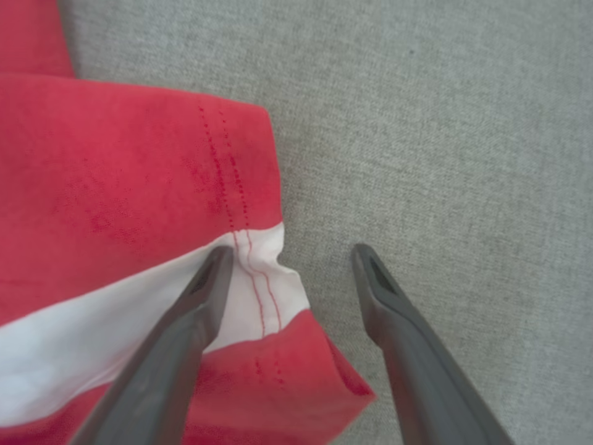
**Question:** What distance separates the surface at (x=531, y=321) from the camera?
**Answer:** Maybe 11.1 centimeters.

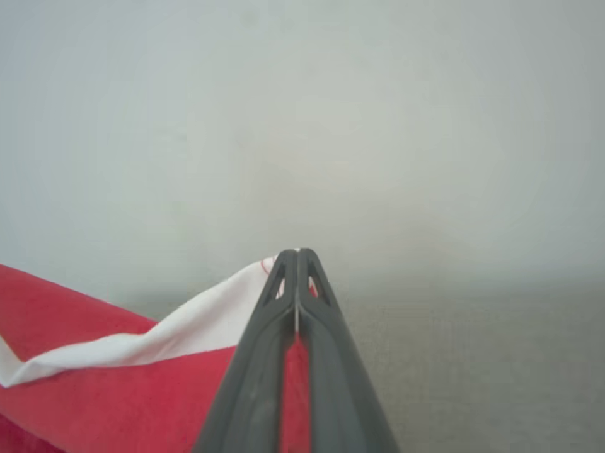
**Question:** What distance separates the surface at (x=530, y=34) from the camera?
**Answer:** Maybe 31.6 centimeters.

